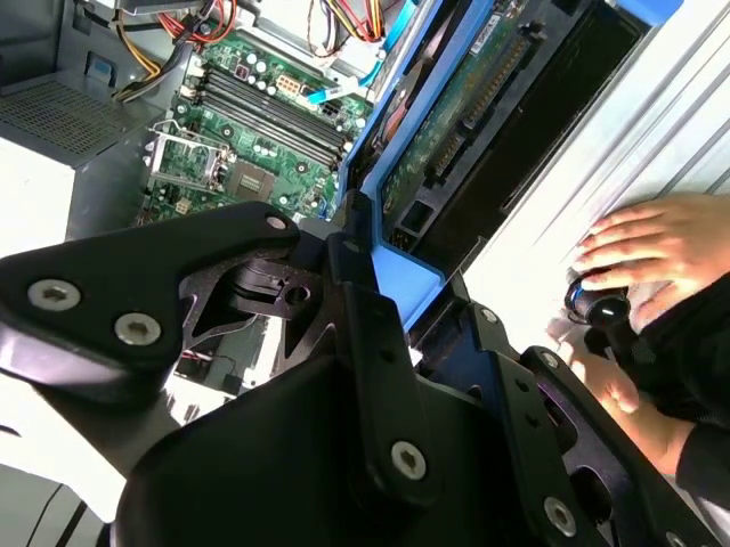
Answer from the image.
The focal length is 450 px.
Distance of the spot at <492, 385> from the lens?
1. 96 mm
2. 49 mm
1
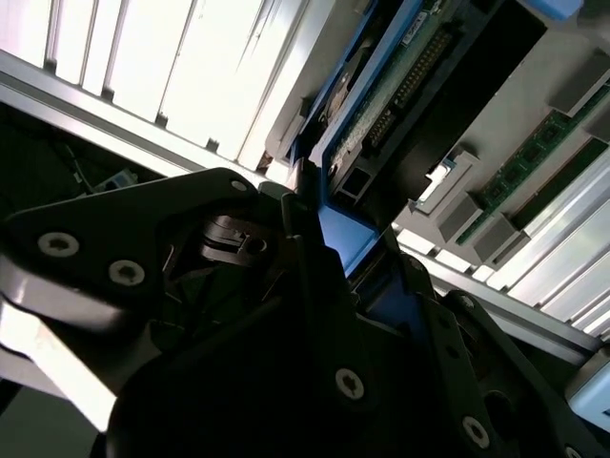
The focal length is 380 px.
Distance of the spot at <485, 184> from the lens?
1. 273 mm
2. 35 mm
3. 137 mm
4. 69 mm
1
